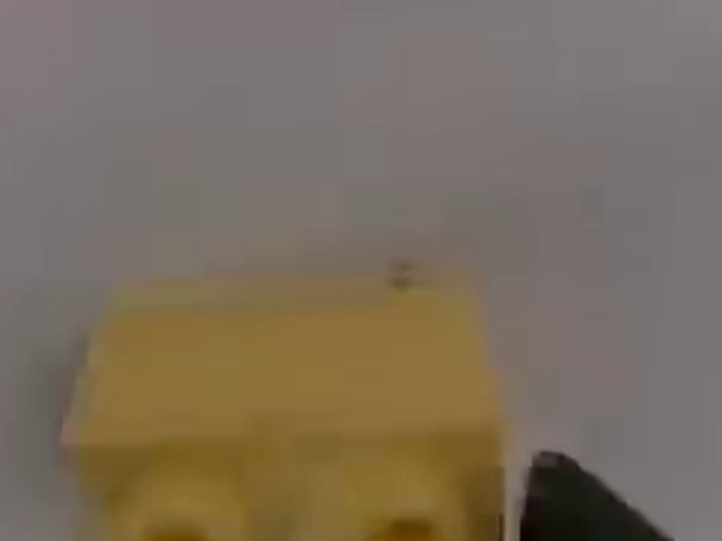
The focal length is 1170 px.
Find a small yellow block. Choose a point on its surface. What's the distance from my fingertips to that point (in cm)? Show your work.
Where the fingertips would meet: at (211, 527), depth ≈ 9.5 cm
Small yellow block: at (292, 402), depth ≈ 8.5 cm
Ahead = object depth − fingertip depth = 8.5 − 9.5 = -1.0 cm
Right of the fingertips ≈ 0.6 cm
Down from the fingertips ≈ -1.3 cm
Straight-line distance = √(ahead² + right² + down²) = √((-1.0)² + 0.6² + (-1.3)²) = 1.7 cm
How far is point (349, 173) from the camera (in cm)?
9.6
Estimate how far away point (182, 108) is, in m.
0.095
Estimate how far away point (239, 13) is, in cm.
9.1
